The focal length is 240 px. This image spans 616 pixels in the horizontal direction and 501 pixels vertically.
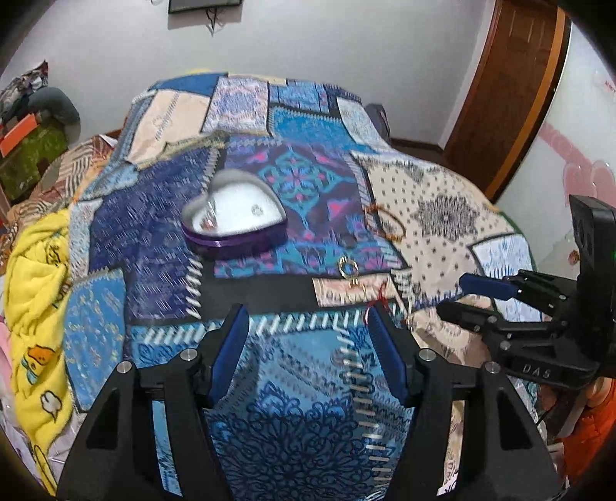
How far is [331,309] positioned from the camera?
0.632 feet

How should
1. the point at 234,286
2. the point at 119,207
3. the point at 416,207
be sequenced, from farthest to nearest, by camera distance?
the point at 416,207, the point at 119,207, the point at 234,286

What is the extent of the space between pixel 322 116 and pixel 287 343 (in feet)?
2.126

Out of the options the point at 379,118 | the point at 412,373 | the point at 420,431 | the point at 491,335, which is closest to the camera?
the point at 420,431

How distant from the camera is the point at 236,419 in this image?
0.125 m

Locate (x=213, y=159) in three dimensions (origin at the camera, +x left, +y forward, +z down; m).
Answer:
(0.129, 0.286, -0.119)

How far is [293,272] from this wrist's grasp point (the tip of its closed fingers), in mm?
80

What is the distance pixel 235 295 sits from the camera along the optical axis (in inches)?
7.14

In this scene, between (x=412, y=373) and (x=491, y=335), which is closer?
(x=412, y=373)

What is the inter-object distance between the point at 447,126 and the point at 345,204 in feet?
7.147

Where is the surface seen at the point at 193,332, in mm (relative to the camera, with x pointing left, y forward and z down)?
(90, 159, 65)

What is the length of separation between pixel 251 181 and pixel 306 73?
1369 mm

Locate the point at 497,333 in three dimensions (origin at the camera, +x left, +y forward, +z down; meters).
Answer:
(-0.118, 0.106, 0.053)

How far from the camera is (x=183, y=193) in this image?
243mm

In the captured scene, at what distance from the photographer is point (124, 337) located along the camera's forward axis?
161 mm

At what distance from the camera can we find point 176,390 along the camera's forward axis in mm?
53

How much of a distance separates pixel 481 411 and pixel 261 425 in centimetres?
13.5

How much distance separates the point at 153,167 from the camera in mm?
277

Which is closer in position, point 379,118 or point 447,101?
point 379,118

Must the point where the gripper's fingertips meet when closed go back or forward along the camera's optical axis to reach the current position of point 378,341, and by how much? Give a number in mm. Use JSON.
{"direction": "back", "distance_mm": 37}

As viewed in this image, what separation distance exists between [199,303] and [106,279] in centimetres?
15.5

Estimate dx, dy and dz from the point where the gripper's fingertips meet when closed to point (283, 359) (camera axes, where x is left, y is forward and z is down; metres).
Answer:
(0.018, 0.023, 0.044)

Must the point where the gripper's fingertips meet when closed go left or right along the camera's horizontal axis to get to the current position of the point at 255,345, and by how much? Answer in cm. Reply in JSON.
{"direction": "left", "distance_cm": 3.8}

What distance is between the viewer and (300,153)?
1.036 feet

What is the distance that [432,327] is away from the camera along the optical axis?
19.1 centimetres

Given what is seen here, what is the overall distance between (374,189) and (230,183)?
0.626ft
